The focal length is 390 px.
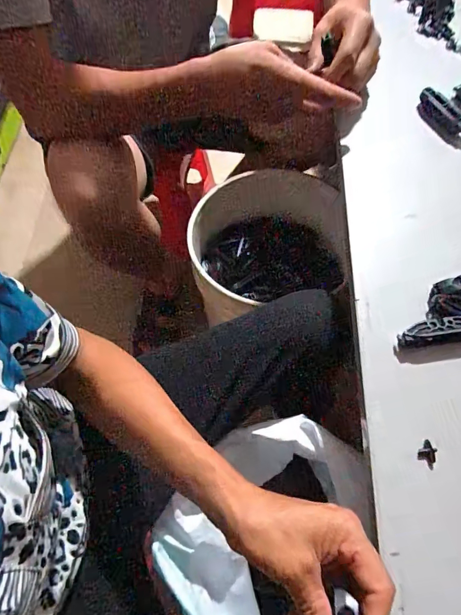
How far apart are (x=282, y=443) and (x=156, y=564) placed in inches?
7.82

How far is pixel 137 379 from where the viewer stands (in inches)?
13.32

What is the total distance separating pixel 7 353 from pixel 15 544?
115 millimetres

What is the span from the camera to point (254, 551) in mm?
242

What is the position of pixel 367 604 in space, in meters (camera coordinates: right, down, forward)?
(0.086, 0.189, 0.227)

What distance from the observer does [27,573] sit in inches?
8.84

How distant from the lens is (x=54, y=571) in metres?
0.324

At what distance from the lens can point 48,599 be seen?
310 millimetres

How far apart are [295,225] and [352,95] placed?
260mm

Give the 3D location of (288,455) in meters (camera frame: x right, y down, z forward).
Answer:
(0.073, 0.190, 0.469)

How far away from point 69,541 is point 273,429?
238 mm

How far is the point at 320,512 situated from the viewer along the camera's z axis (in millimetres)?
257

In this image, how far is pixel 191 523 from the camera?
447mm

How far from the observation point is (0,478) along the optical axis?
0.208 metres

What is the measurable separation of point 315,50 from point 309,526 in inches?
20.32

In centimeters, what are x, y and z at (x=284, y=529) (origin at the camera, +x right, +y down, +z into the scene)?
(3.7, 15.3, 25.0)

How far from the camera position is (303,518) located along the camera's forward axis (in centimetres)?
25.5
